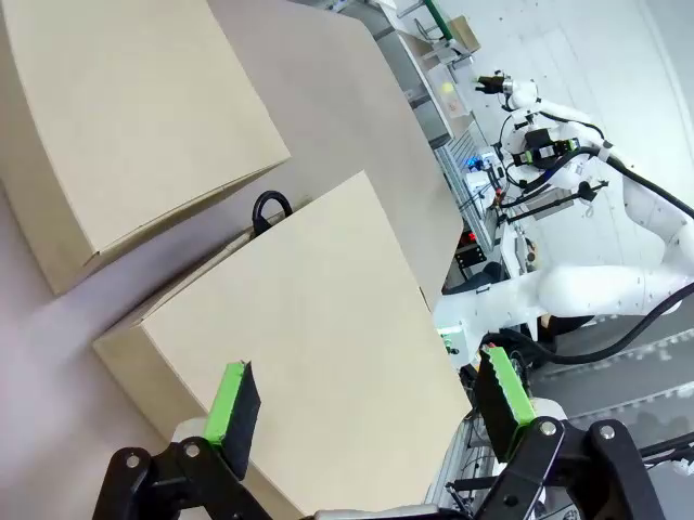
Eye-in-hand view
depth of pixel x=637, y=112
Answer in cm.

approximately 243.1 cm

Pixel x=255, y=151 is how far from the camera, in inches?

approximately 10.1 in

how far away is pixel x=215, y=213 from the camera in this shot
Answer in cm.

approximately 33.0 cm

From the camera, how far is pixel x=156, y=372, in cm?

approximately 17.5 cm

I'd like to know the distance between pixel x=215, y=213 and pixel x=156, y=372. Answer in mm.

approximately 185 mm

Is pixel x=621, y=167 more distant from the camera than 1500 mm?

no

